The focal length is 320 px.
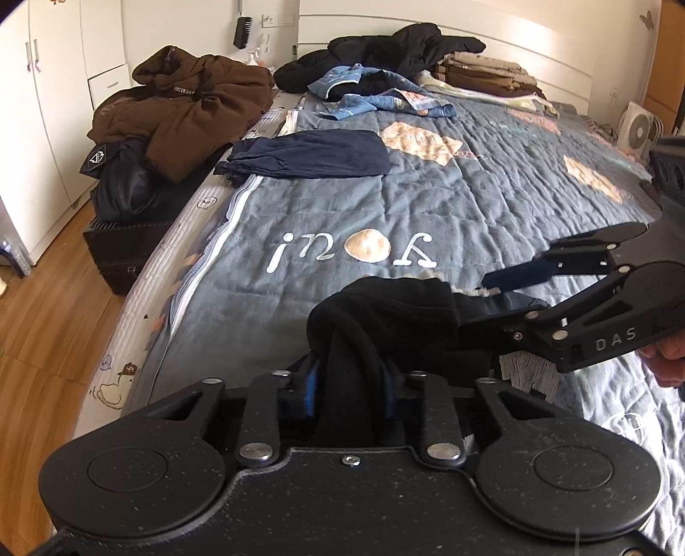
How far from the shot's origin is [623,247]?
0.150 metres

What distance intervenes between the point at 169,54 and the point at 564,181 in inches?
44.42

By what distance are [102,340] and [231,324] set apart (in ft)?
2.762

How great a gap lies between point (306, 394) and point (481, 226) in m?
0.420

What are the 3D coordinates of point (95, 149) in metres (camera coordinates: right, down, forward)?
(-0.758, -0.396, 0.663)

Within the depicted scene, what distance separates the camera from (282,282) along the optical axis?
34.5 centimetres

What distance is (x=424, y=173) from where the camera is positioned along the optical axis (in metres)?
0.552

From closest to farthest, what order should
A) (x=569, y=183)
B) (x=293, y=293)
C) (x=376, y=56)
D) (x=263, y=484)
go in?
(x=263, y=484), (x=293, y=293), (x=569, y=183), (x=376, y=56)

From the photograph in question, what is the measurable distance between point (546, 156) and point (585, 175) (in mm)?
132

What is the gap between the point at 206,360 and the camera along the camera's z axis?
27.1cm

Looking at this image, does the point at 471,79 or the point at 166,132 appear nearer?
the point at 166,132

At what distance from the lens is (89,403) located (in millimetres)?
239

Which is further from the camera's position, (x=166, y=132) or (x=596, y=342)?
(x=166, y=132)

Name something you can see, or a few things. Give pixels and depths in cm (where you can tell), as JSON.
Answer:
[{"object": "navy garment", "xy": [313, 154], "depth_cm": 55.2}, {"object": "black garment", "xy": [385, 317]}, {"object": "bed", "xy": [428, 205], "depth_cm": 46.9}, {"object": "brown coat", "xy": [193, 107], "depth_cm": 67.2}]

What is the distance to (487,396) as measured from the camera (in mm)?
85

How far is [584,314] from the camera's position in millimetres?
118

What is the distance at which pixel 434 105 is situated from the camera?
0.820 m

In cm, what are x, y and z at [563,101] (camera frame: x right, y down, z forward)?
(127.4, -108.1, 136.7)
